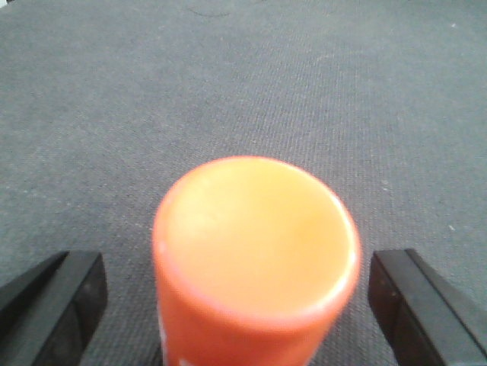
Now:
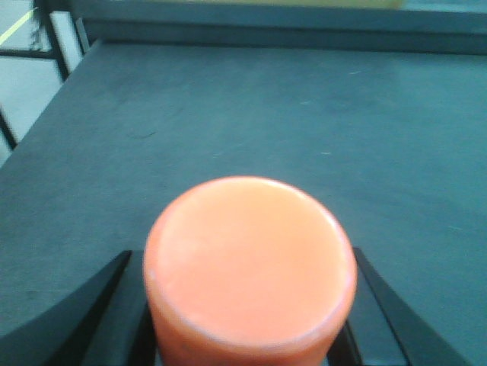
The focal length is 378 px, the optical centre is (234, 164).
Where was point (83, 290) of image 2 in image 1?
on the gripper
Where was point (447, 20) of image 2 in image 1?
out of view
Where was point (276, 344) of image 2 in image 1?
moved
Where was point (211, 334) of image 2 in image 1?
moved
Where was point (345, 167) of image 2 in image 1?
out of view
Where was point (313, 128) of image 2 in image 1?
[433, 35]
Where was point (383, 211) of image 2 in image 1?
out of view
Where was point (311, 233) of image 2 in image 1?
moved
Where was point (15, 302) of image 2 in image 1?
out of view
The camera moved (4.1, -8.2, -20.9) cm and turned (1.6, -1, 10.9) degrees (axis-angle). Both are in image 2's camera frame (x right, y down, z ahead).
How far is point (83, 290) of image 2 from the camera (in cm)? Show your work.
Match in image 1: it moves with the camera, so can't triangulate
Depth ≈ 8.9 cm
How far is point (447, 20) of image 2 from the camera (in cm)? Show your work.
Match in image 1: out of view, so can't triangulate
Depth ≈ 64.8 cm
